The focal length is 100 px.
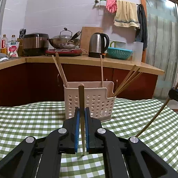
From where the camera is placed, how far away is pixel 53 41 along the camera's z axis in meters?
0.847

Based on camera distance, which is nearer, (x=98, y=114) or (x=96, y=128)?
(x=96, y=128)

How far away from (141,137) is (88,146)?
0.336 meters

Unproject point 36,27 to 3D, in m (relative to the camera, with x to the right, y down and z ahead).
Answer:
(-0.744, -0.876, 1.160)

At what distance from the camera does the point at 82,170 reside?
20.0 centimetres

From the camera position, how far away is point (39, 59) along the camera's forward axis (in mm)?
733

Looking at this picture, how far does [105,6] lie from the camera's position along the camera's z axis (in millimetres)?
961

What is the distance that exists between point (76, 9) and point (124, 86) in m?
1.233

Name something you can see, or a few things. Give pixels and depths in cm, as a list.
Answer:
- kettle (98, 45): 84.8 cm
- white perforated utensil holder (91, 100): 34.0 cm
- kitchen counter (144, 67): 65.2 cm
- table (14, 124): 30.5 cm
- chopstick (81, 97): 10.8 cm

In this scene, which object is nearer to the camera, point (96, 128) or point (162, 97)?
point (96, 128)

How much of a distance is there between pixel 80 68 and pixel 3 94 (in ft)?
1.948

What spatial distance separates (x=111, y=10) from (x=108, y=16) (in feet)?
0.428

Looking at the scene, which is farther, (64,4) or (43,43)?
(64,4)

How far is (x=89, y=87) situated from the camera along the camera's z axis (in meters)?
0.389

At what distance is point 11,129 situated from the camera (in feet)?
0.908

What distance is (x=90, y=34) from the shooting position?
110.7 centimetres

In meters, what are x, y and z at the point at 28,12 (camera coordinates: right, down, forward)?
(-0.920, -1.186, 1.070)

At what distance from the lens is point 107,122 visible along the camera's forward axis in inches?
15.46
